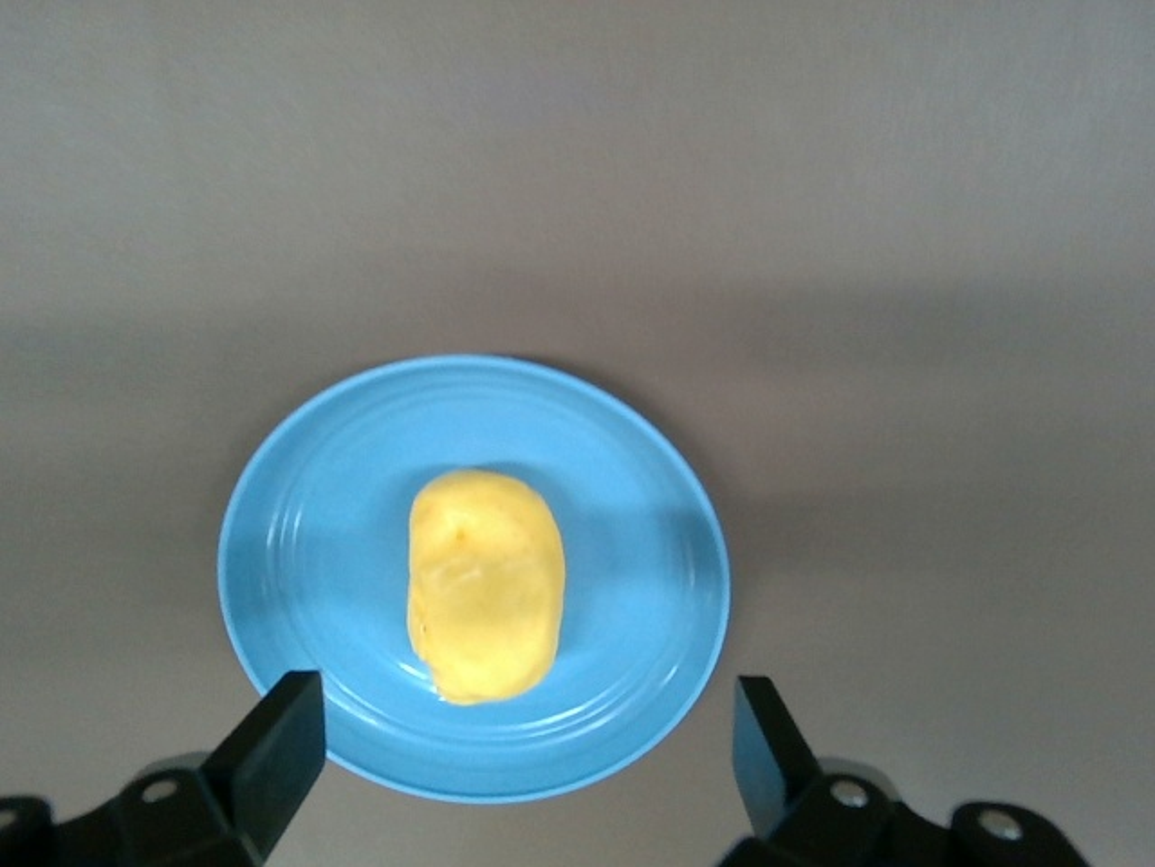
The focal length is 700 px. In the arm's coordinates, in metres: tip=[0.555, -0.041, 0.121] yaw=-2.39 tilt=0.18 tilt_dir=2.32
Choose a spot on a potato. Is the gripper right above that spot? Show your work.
Potato: at (488, 559)
Spot straight below the gripper: (549, 526)
Error right in the image ≈ -0.021 m
Error up in the image ≈ -0.005 m
Image right, in the arm's axes = (cos(yaw), sin(yaw)) = (cos(-2.39), sin(-2.39)) = (-0.731, -0.683)
Image up, in the arm's axes = (-sin(yaw), cos(yaw)) = (0.683, -0.731)
Move = error right · image right + error up · image up = -0.021 · (-0.731, -0.683) + (-0.005) · (0.683, -0.731) = (0.012, 0.018) m
Target = tip + move = (0.555, -0.041) + (0.012, 0.018) = (0.567, -0.023) m
Length of the move = √(0.012² + 0.018²) = 0.022 m
Lined up (within 0.02 m)? 0.022 ≥ 0.02, so no
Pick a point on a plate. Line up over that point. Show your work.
Plate: at (314, 533)
Spot straight below the gripper: (549, 526)
Error right in the image ≈ -0.095 m
Error up in the image ≈ -0.012 m
Image right, in the arm's axes = (cos(yaw), sin(yaw)) = (cos(-2.39), sin(-2.39)) = (-0.731, -0.683)
Image up, in the arm's axes = (-sin(yaw), cos(yaw)) = (0.683, -0.731)
Move = error right · image right + error up · image up = -0.095 · (-0.731, -0.683) + (-0.012) · (0.683, -0.731) = (0.061, 0.074) m
Target = tip + move = (0.555, -0.041) + (0.061, 0.074) = (0.616, 0.033) m
Length of the move = √(0.061² + 0.074²) = 0.096 m
Already lined up (within 0.02 m)? 0.096 ≥ 0.02, so no
